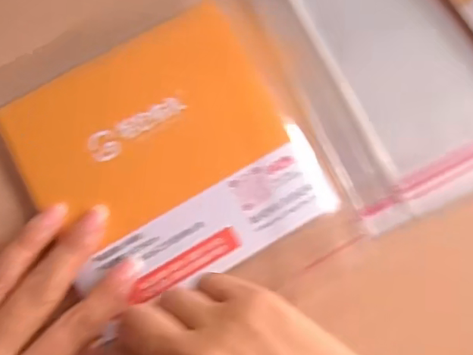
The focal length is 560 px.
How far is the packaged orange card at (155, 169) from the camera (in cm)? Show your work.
Opposite edges: (148, 30), (278, 282)
True span ≈ 15.1 cm
Span in the image = sqrt((278 - 148)^2 + (282 - 30)^2) = 284 px
Distance from the camera = focal length * true span / span in the image = 560 * 15.1 / 284 = 29.8 cm
